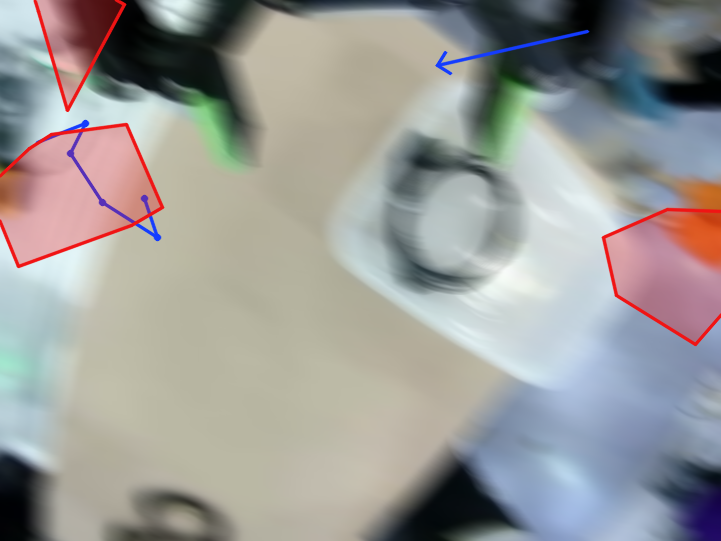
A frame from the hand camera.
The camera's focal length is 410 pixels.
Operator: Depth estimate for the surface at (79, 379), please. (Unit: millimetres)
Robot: The camera is 481 mm from the surface at (79, 379).
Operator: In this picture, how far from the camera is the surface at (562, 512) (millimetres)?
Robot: Its depth is about 2122 mm.
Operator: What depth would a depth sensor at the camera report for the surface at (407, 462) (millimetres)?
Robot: About 599 mm.
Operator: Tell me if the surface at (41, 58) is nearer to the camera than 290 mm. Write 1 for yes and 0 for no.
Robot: 0
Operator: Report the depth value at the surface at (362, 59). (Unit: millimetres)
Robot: I'd estimate 419 mm.
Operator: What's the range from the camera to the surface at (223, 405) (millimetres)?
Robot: Maybe 522 mm.
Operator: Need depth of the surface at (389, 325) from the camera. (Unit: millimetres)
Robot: I'd estimate 521 mm.
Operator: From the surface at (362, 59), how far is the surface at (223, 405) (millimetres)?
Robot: Approximately 478 mm.
